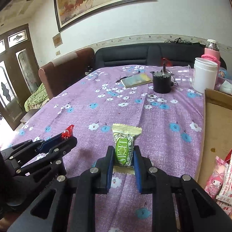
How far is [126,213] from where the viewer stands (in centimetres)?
10.2

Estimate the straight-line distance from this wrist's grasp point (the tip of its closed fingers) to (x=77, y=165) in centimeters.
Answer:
10.8

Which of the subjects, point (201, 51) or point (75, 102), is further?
point (201, 51)

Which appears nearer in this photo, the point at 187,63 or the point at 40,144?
the point at 40,144

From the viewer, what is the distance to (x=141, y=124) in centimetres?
22.1

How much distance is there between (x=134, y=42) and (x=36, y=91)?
233.7 centimetres

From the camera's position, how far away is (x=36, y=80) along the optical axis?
98.67 inches

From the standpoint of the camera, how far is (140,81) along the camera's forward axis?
0.382m

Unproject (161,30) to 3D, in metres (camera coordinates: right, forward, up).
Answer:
(0.586, 1.054, 1.169)

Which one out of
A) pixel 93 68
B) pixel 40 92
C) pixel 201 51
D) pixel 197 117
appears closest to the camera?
pixel 197 117

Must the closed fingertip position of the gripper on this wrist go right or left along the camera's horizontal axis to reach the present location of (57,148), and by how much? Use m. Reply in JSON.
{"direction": "left", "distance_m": 0.090}

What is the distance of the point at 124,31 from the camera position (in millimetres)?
1272

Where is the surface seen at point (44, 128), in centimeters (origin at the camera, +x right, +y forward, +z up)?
(-22.4, 28.6, -3.6)

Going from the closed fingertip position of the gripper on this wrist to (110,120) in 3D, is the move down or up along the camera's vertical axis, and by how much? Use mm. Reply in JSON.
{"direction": "up", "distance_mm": 31}

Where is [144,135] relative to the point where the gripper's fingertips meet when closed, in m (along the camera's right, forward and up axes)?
(0.042, 0.072, 0.005)

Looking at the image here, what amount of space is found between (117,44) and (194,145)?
1.756 metres

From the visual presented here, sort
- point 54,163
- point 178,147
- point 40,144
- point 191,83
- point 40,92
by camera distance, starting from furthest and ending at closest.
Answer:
point 40,92 > point 191,83 > point 178,147 > point 40,144 > point 54,163

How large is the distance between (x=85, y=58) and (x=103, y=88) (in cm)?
142.9

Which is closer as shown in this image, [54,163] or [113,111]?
[54,163]

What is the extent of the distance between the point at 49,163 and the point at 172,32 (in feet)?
5.547

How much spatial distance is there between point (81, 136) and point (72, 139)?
7.3 centimetres

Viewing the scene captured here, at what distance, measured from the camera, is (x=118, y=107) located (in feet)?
0.945

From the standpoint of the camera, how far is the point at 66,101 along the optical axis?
0.384 meters

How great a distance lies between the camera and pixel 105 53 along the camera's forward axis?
1.419 m

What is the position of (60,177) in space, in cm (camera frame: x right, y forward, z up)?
(-4.2, 6.6, -4.6)

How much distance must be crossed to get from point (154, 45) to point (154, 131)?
1.353 m

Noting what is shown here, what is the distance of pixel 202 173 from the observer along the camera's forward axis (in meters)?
0.110
